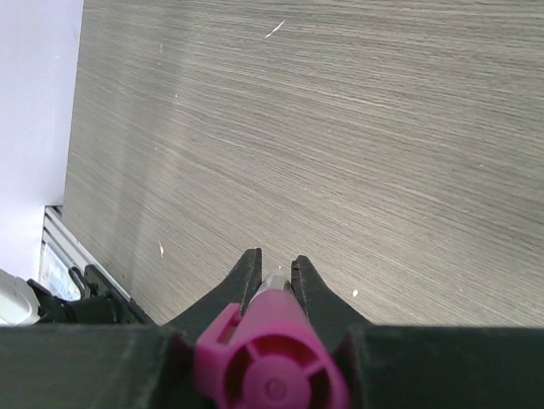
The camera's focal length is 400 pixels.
| the spot at <260, 73> depth estimate | 37.1 centimetres |
| magenta marker pixel | <272, 376> |
| the spot at <271, 164> observed depth | 36.7 centimetres |
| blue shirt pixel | not in frame |
